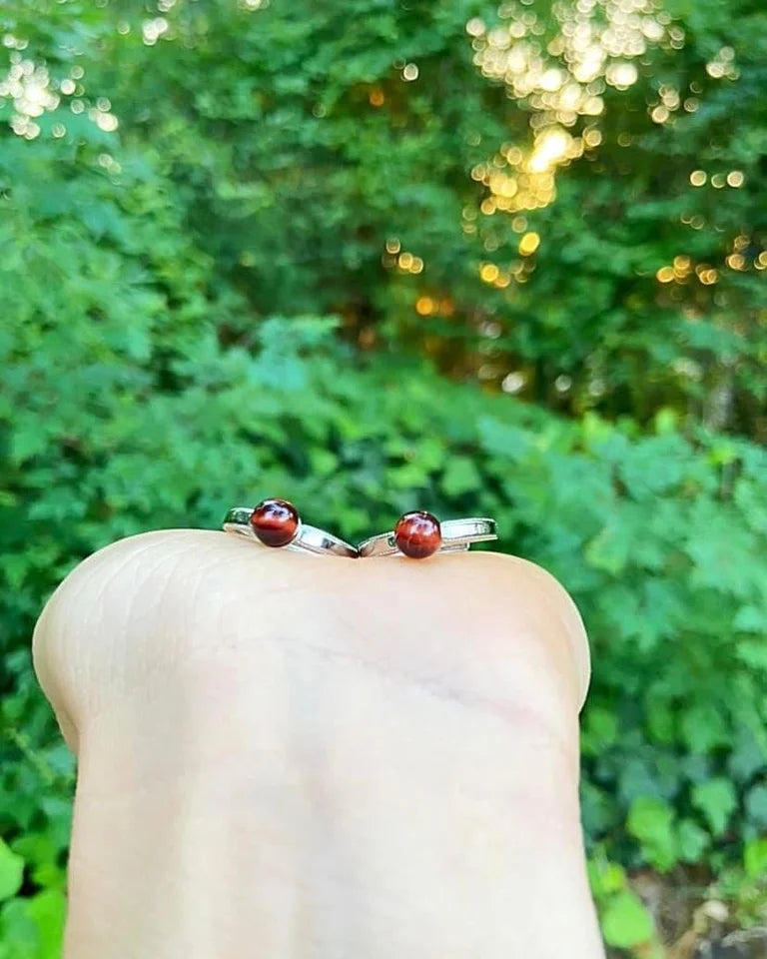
| the polished silver band located at (449,537)–the ring located at (428,536) distance | 0.4 centimetres. |
| viewer distance to the ring located at (428,536) | 18.1 centimetres. |
| estimated depth of the polished silver band located at (449,537) | 18.3 centimetres. |
| the spot at pixel (493,786) z-depth | 16.1 centimetres. |
| the spot at pixel (324,809) z distance from camera | 16.2 centimetres. |
